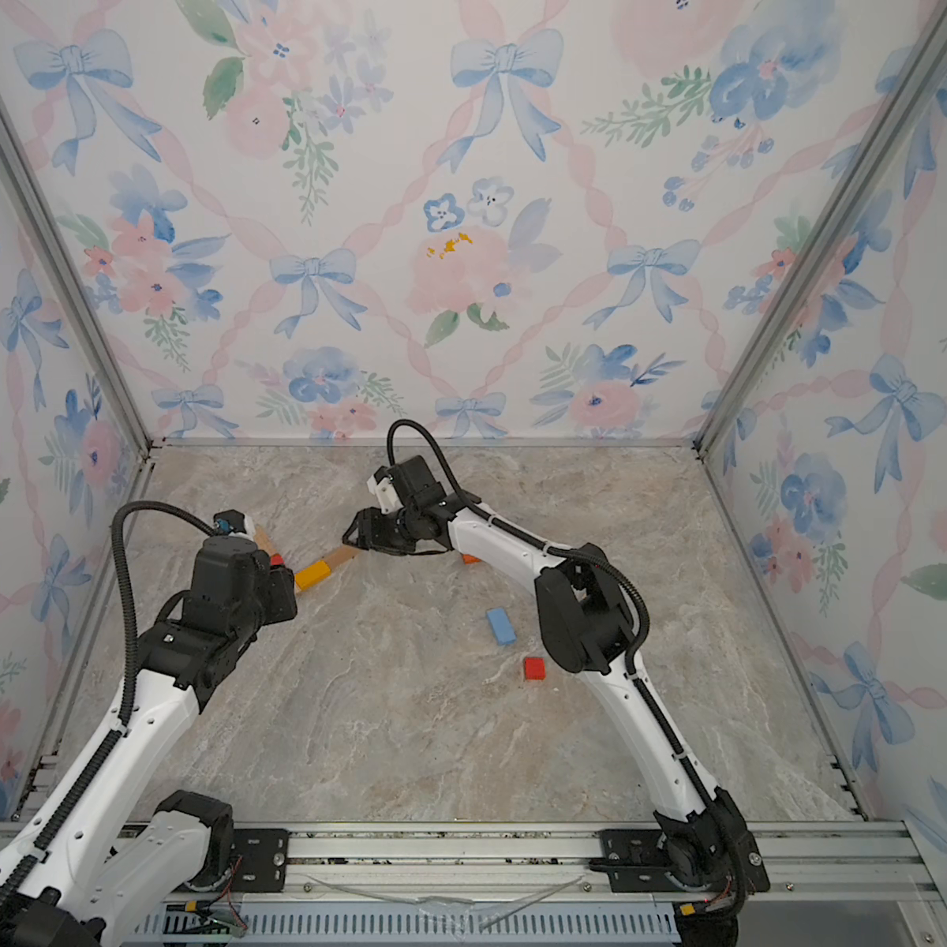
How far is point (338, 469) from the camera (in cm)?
119.3
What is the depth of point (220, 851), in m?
0.665
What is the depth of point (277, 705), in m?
0.889
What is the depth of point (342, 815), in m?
0.795
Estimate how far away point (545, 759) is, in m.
0.843
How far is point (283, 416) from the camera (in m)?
1.224
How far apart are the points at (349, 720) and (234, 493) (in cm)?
50.3
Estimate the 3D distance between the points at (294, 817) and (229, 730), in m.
0.158
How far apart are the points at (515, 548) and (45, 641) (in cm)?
75.1
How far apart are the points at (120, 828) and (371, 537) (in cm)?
55.4
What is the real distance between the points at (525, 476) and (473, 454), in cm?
11.5
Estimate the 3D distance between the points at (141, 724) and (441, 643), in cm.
54.9
